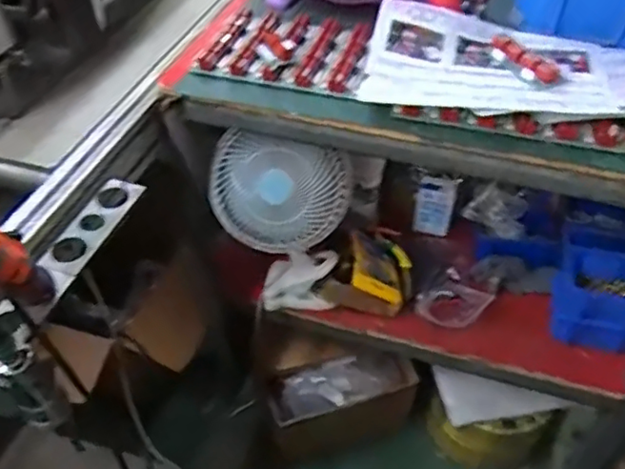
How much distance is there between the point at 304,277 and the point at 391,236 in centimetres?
18.0

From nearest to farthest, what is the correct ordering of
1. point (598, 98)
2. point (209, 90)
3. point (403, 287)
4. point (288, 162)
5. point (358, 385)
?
point (598, 98), point (209, 90), point (288, 162), point (403, 287), point (358, 385)

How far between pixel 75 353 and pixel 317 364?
17.26 inches

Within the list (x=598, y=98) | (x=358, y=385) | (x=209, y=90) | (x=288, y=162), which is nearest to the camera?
(x=598, y=98)

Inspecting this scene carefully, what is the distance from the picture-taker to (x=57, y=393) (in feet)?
1.940

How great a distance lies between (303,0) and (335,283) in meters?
0.451

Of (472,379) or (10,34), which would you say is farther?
(472,379)

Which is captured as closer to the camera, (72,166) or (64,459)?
(72,166)

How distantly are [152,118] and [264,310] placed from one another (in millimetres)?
398

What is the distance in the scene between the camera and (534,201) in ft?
3.947

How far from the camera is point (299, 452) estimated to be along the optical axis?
1.149 meters

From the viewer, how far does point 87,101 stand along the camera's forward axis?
2.746ft

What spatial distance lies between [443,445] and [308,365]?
11.95 inches

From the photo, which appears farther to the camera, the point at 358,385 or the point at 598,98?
the point at 358,385

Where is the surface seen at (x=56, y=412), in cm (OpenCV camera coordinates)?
(-25.4, 17.7, 60.8)

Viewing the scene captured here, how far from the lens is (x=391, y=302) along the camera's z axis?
3.357 ft

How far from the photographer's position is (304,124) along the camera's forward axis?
0.786 meters

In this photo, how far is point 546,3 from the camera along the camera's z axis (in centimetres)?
84.1

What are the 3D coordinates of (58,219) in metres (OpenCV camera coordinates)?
(-0.288, -0.017, 0.694)

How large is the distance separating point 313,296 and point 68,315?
1.568 ft

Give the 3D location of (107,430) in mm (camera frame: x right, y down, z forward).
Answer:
(-376, 358, 1119)

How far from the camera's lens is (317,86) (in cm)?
80.3

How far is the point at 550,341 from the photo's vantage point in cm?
102.4
